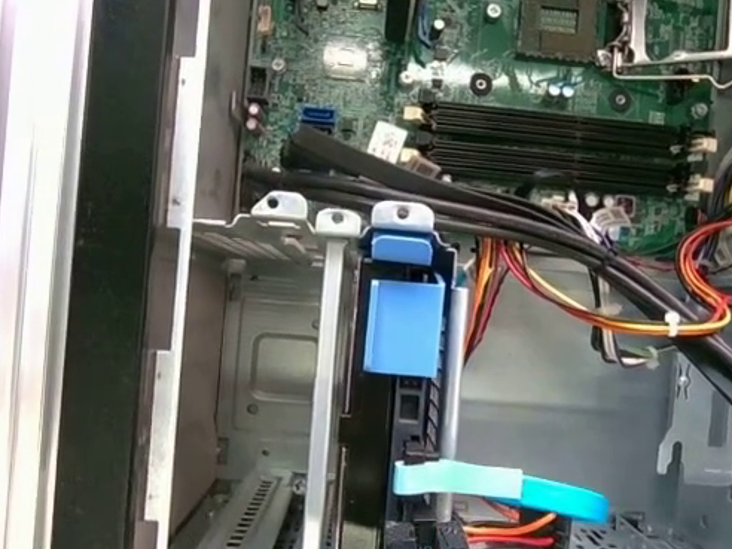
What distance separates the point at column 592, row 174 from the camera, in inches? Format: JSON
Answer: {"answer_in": 11.9}
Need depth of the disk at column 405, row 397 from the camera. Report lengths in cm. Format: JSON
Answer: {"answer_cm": 16.9}
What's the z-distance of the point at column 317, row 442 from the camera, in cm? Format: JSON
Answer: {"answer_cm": 16.6}
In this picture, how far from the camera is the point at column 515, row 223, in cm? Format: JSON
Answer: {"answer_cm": 24.1}
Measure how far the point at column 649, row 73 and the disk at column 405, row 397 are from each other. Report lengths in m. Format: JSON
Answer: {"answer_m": 0.243}
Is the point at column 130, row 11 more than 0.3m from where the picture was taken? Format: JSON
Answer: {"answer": false}
